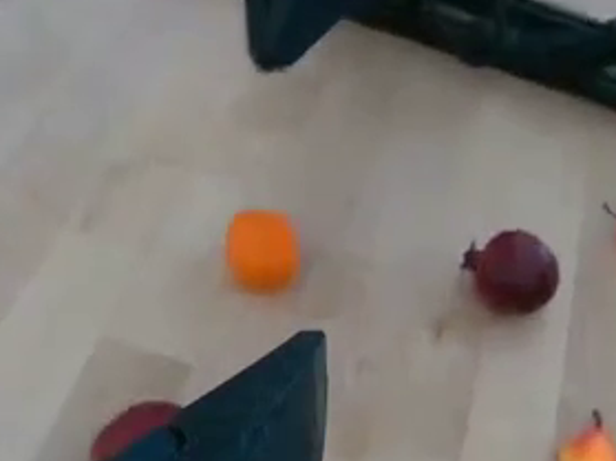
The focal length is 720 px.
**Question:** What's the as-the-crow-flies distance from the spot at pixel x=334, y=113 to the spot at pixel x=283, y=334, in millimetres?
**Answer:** 162 mm

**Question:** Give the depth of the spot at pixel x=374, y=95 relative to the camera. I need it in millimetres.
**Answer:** 483 mm

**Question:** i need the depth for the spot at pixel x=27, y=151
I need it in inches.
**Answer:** 17 in

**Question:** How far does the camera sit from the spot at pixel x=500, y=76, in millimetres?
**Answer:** 509 mm

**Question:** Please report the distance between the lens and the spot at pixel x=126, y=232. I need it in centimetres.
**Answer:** 41 cm

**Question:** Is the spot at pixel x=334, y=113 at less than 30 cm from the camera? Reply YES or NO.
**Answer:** NO

